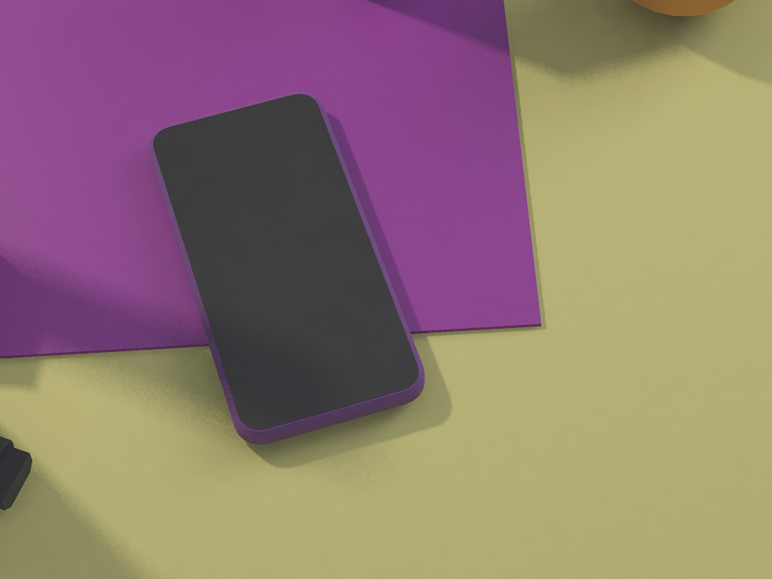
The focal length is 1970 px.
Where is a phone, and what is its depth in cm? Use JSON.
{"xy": [284, 269], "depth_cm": 70.3}
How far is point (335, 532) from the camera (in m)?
0.655
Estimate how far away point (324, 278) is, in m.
0.700
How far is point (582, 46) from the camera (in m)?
0.769
